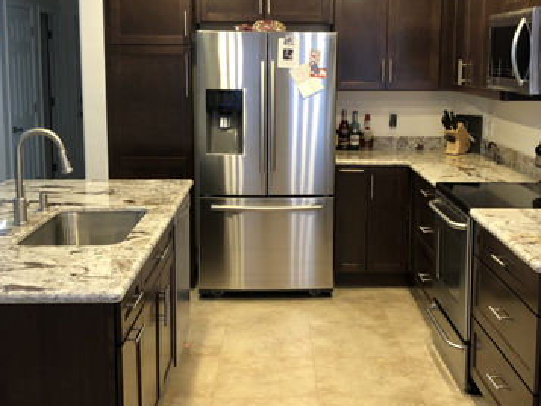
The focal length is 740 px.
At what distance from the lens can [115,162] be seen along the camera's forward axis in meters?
4.83

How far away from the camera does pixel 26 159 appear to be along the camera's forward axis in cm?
699

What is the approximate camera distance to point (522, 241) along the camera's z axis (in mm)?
2648

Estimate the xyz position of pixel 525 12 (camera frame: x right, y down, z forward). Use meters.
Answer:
(1.14, -0.85, 3.23)

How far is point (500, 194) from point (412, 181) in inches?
44.0

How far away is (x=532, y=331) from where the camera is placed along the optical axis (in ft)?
8.25

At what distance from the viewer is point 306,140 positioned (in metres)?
4.57

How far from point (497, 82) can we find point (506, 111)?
1.03 meters

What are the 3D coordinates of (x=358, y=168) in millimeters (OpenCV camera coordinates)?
(572, -222, 4744)

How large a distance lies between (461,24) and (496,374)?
2452mm

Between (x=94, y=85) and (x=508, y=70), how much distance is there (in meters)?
2.64

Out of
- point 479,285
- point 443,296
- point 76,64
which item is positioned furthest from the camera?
point 76,64

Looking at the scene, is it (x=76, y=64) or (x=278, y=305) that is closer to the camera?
(x=278, y=305)

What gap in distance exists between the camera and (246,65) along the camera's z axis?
4.48 metres

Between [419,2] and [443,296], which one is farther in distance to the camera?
[419,2]

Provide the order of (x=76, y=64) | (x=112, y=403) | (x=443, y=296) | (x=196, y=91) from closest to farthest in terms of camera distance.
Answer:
1. (x=112, y=403)
2. (x=443, y=296)
3. (x=196, y=91)
4. (x=76, y=64)

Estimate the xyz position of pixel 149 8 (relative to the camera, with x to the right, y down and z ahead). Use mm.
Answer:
(-766, -1235, 4648)

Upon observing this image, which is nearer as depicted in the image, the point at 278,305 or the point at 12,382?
the point at 12,382

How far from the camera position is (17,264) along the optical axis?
7.65 feet

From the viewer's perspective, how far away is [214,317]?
4462 mm

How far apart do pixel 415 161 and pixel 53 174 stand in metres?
4.36

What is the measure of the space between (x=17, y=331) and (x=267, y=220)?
2611 millimetres

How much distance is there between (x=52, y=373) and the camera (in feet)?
7.21
